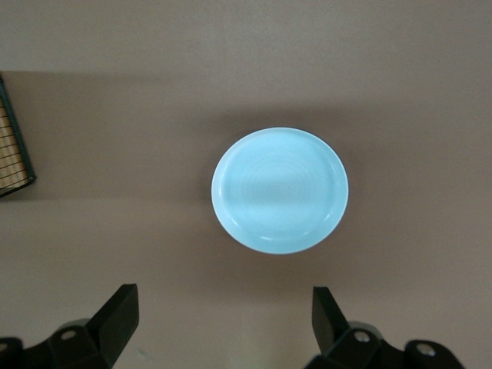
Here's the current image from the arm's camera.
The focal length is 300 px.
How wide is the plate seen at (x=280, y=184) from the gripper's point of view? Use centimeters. approximately 18.4 centimeters
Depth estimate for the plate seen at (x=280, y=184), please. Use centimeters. approximately 41.5 centimeters
